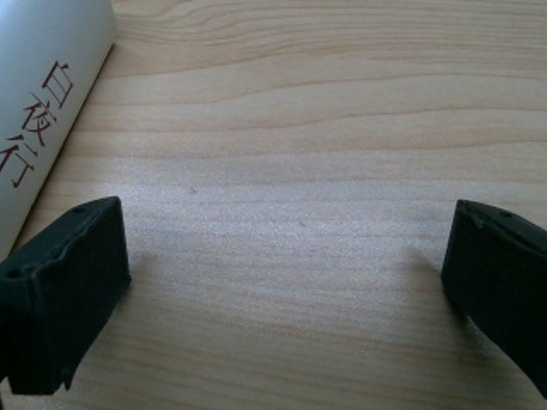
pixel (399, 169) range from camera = 0.117 m.
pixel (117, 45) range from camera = 0.135 m.
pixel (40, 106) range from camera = 0.095 m.
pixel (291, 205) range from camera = 0.110 m.
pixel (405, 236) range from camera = 0.108 m.
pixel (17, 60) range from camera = 0.088 m.
